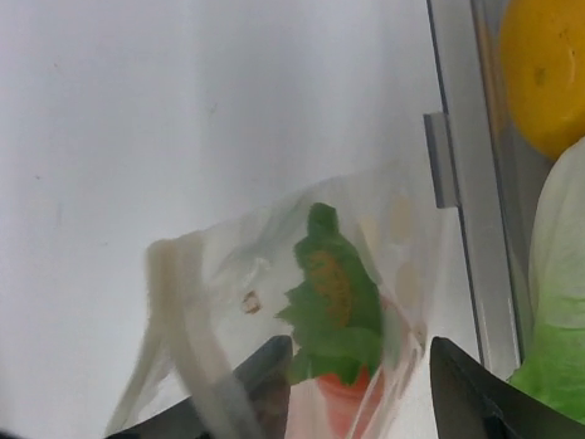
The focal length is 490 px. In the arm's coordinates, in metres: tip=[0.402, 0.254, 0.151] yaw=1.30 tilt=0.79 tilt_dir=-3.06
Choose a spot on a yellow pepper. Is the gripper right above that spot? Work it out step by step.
Yellow pepper: pixel (584, 39)
Where the gripper would land: (443, 284)
Offset right in the picture ≈ 0.063 m
Offset up in the picture ≈ 0.103 m
Picture right, in the arm's axes = (cos(yaw), sin(yaw)) = (cos(1.30), sin(1.30)) = (0.267, 0.964)
Picture up, in the arm's axes = (-sin(yaw), cos(yaw)) = (-0.964, 0.267)
Move = offset right × picture right + offset up × picture up = 0.063 × (0.267, 0.964) + 0.103 × (-0.964, 0.267) = (-0.082, 0.088) m
New position = tip + move = (0.402, 0.254) + (-0.082, 0.088) = (0.320, 0.342) m
Distance to move = √((-0.082)² + 0.088²) = 0.120 m
Lined up (within 0.02 m)? 0.120 ≥ 0.02, so no
